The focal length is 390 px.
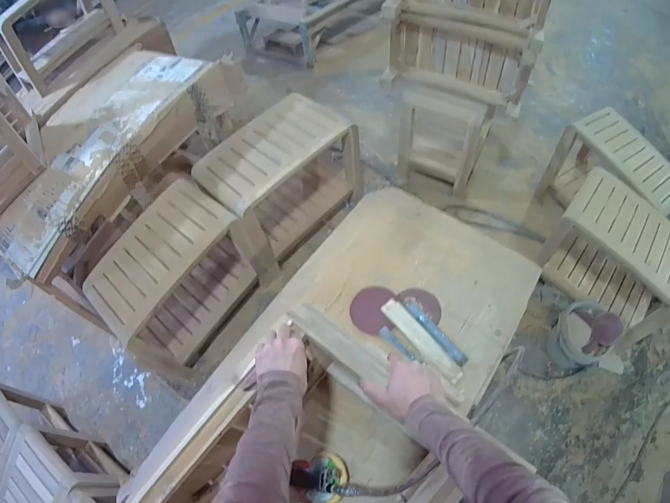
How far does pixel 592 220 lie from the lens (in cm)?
97.7

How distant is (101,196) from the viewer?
3.253ft

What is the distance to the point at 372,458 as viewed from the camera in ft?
2.450

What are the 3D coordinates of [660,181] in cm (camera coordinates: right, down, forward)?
(117.0, -30.6, 105.0)

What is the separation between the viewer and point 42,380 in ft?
4.527

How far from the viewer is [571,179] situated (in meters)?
1.447

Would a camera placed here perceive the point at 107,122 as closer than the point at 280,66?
Yes

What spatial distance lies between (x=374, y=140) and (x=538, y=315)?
1078mm

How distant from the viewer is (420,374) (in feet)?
1.686

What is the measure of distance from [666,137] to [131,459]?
340.1cm

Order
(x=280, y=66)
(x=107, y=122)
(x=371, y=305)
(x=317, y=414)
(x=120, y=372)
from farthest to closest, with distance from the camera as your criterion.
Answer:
(x=280, y=66) → (x=120, y=372) → (x=107, y=122) → (x=371, y=305) → (x=317, y=414)

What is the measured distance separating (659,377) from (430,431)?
54.04 inches

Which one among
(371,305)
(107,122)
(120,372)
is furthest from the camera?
(120,372)

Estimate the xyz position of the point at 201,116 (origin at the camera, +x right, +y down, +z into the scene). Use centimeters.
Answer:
(-45.9, -46.8, 122.9)

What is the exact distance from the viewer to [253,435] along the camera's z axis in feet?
1.376

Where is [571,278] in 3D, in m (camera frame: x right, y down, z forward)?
(0.877, 0.079, 1.262)

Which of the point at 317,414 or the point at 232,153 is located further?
the point at 232,153

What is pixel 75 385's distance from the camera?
1334mm

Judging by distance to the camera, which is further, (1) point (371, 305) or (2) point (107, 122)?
(2) point (107, 122)

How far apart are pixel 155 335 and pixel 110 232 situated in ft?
2.490

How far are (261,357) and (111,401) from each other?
1.225m

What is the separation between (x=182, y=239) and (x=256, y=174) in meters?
0.297

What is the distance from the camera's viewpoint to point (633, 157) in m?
1.105
